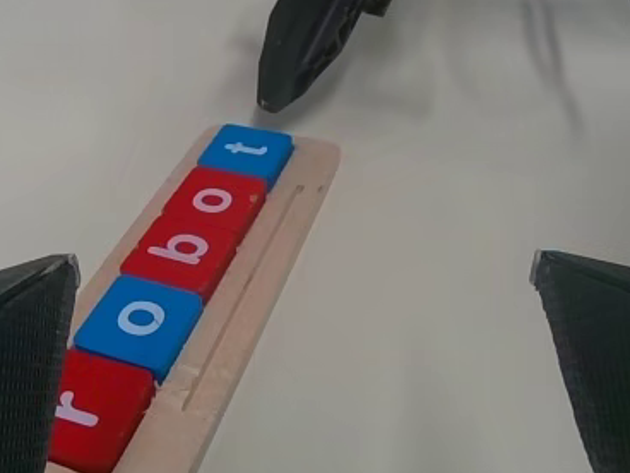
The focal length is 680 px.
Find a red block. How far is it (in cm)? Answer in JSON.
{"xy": [106, 393], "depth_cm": 18.0}
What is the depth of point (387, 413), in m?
0.186
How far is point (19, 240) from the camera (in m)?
0.250
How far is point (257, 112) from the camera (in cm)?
30.7
